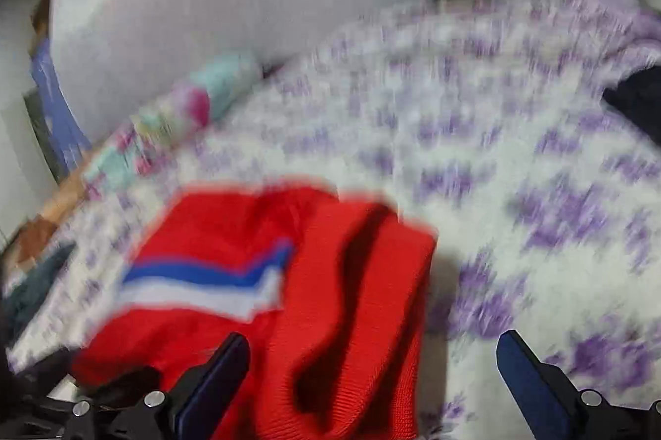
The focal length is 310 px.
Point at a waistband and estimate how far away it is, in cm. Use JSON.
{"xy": [363, 333], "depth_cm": 10.5}
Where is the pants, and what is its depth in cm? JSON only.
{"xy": [214, 238], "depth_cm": 17.1}
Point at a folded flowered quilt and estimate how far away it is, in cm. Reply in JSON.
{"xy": [174, 120], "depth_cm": 44.8}
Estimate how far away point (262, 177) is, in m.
0.295
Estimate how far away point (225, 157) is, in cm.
39.2
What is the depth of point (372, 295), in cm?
11.4
